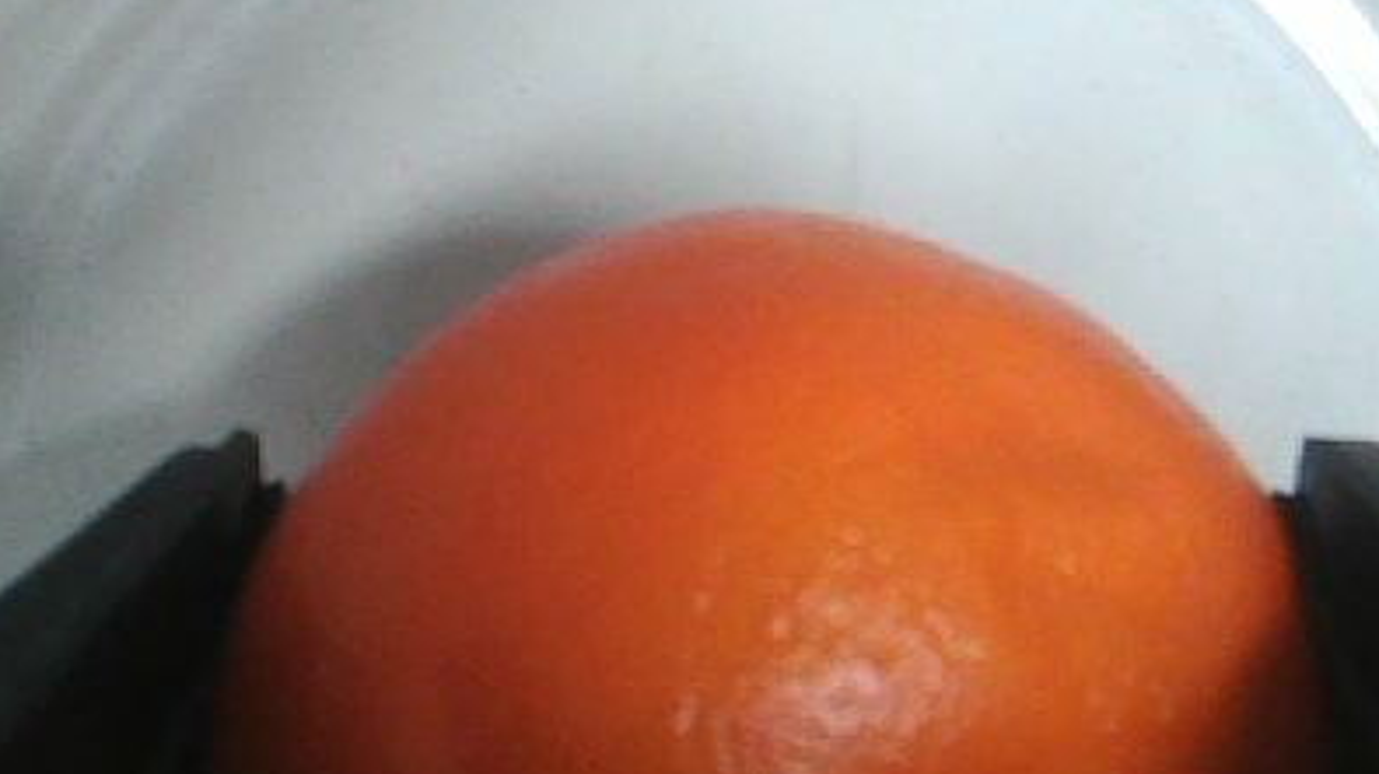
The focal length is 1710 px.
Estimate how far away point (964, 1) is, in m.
0.18
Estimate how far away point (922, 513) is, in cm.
9.0
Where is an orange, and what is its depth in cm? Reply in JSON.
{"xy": [768, 586], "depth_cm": 8.7}
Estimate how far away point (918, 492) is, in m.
0.09
